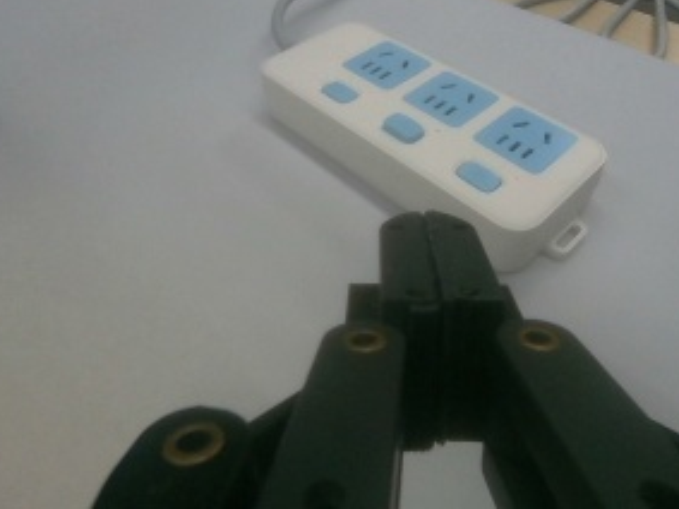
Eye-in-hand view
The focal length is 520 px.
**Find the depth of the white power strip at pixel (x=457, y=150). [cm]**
Roughly 22.3 cm.

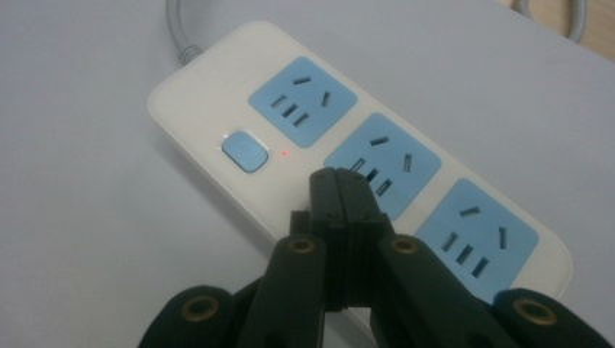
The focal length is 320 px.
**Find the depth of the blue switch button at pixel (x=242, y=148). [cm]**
Roughly 12.3 cm.

